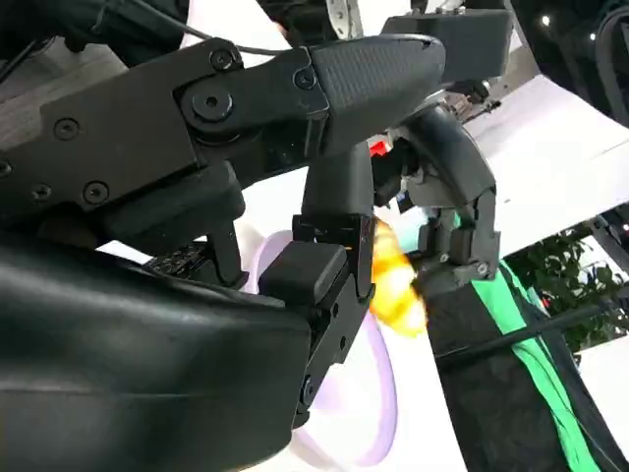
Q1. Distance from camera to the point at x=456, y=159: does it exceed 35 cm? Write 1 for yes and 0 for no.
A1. 0

